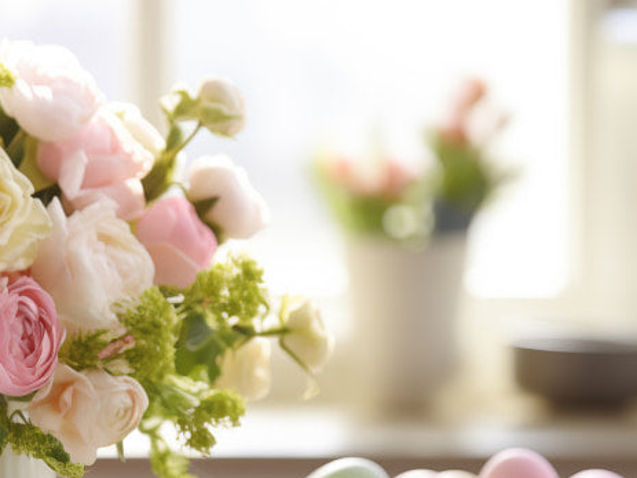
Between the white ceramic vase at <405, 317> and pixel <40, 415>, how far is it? 1.08 m
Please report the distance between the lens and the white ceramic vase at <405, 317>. 1.91 m
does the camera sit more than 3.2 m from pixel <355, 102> No
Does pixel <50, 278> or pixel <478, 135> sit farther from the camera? Pixel <478, 135>
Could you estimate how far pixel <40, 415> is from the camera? 0.87 m
